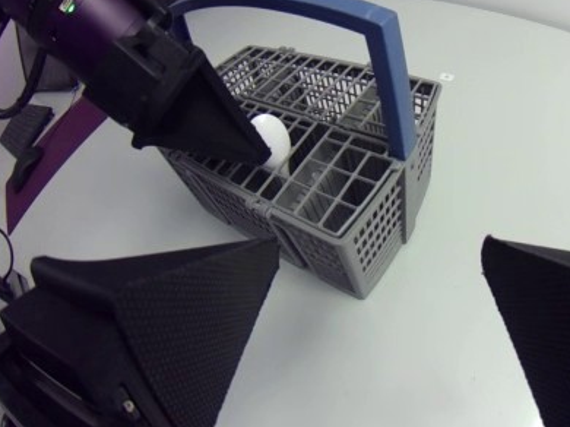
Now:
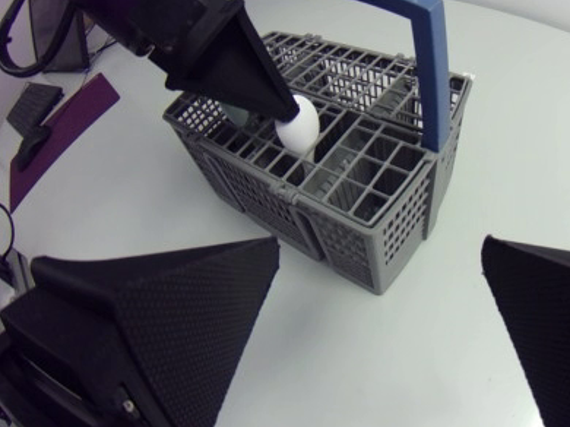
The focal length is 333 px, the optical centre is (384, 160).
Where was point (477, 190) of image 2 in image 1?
[456, 191]
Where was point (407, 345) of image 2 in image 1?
[391, 347]
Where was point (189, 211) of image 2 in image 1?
[178, 225]
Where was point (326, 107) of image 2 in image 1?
[298, 121]
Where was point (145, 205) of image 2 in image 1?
[136, 222]
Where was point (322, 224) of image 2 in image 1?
[298, 235]
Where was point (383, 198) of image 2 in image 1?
[351, 208]
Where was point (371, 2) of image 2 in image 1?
[327, 20]
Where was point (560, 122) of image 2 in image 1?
[540, 117]
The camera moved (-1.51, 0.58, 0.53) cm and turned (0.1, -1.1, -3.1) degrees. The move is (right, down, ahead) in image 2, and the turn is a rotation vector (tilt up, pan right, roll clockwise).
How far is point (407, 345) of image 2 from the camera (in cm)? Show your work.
In image 1: (391, 347)
Lens distortion: too large to triangulate
Depth ≈ 22.7 cm
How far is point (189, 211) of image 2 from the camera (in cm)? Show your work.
In image 1: (178, 225)
Lens distortion: too large to triangulate
Depth ≈ 31.6 cm
